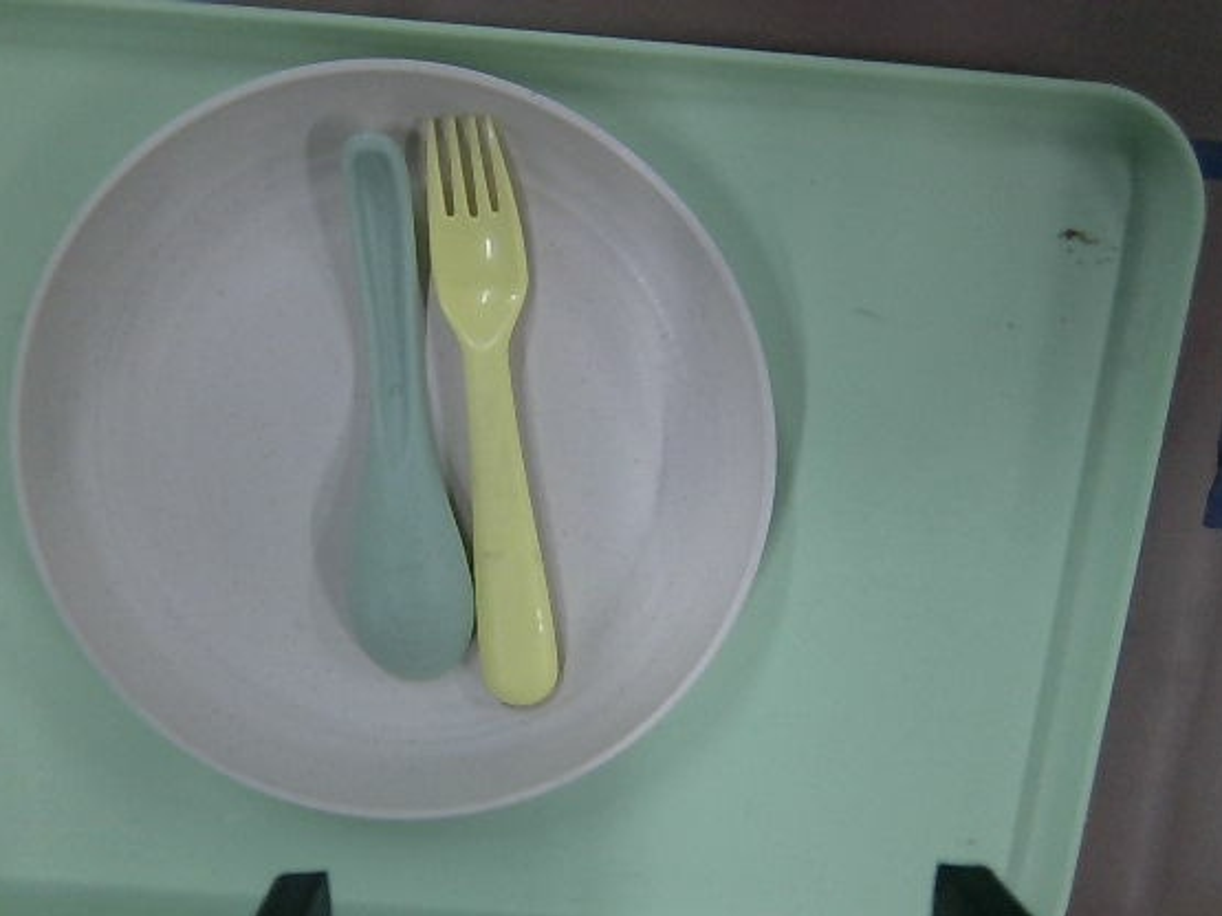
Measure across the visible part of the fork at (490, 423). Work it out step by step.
Real size ≈ 16.1 cm
Edge pixels: (467, 118), (512, 704)
Size in the image = √((512 − 467)² + (704 − 118)²) = 588 px
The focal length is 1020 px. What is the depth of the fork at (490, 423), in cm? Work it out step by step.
Depth = focal length × real size / size in the image = 1020 × 16.1 / 588 = 27.9 cm
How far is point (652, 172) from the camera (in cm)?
25.8
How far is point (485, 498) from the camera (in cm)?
28.4
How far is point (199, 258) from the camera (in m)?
0.275
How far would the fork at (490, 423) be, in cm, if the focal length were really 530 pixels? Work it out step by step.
Depth = focal length × real size / size in the image = 530 × 16.1 / 588 = 14.5 cm
